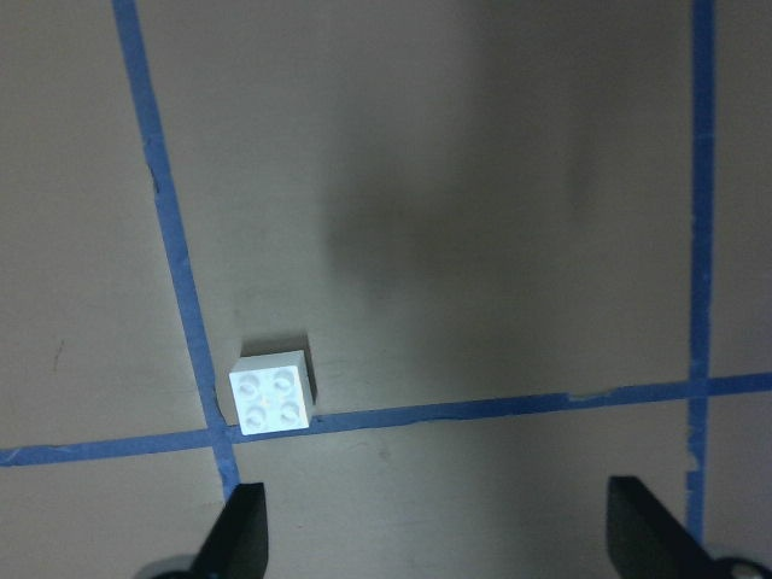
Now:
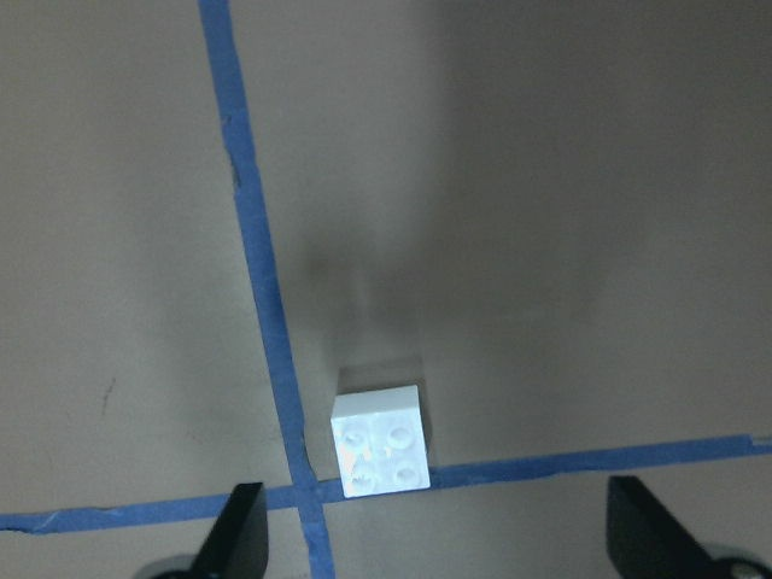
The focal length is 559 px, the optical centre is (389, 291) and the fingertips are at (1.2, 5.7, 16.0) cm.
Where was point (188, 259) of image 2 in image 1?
[119, 249]
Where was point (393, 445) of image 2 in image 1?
[278, 394]
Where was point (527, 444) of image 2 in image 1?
[392, 397]
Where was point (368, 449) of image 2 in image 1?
[258, 397]
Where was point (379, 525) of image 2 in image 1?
[278, 462]
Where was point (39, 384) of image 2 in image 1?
[3, 345]
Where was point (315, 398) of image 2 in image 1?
[223, 359]
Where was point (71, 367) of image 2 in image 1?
[29, 332]
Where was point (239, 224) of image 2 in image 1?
[159, 223]
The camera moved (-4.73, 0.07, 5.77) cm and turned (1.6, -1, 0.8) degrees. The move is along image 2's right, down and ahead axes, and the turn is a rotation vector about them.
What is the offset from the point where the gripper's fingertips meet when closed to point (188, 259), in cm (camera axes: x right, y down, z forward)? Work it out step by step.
In image 1: (119, 249)
Lens distortion: small
Corrected for the turn = (119, 249) rotated by (-1.6, 1, -0.8) degrees = (131, 269)
Parallax in x = 131 − 188 = -57 px
Pixels from centre = 131 − 389 = -258 px
Depth = (focal length × move right − pixels from centre × move ahead) ÷ parallax = (559 × (-4.73) − (-258) × 5.77) ÷ (-57) = (-2644.07 − (-1488.66)) ÷ (-57) = -1155.41 ÷ (-57) = 20.3 cm
Right of the camera = (x − centre x) × depth ÷ focal length = (188 − 389) × 20.3 ÷ 559 = -7.3 cm
Down from the camera = (y − centre y) × depth ÷ focal length = (259 − 291) × 20.3 ÷ 559 = -1.2 cm
From the fingertips = (right, down, depth) − fingertips = (-7.3, -1.2, 20.3) − (1.2, 5.7, 16.0) = (-8.5, -6.9, 4.3) cm
Between the fingers? no
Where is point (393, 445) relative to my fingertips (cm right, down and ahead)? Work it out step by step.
In image 1: (278, 394)
Lens distortion: small
Corrected for the turn = (278, 394) rotated by (-1.6, 1, -0.8) degrees = (289, 411)
Parallax in x = 289 − 393 = -104 px
Pixels from centre = 289 − 389 = -100 px
Depth = (focal length × move right − pixels from centre × move ahead) ÷ parallax = (559 × (-4.73) − (-100) × 5.77) ÷ (-104) = (-2644.07 − (-577)) ÷ (-104) = -2067.07 ÷ (-104) = 19.9 cm
Right of the camera = (x − centre x) × depth ÷ focal length = (393 − 389) × 19.9 ÷ 559 = 0.1 cm
Down from the camera = (y − centre y) × depth ÷ focal length = (445 − 291) × 19.9 ÷ 559 = 5.5 cm
From the fingertips = (right, down, depth) − fingertips = (0.1, 5.5, 19.9) − (1.2, 5.7, 16.0) = (-1.1, -0.2, 3.9) cm
Between the fingers? no
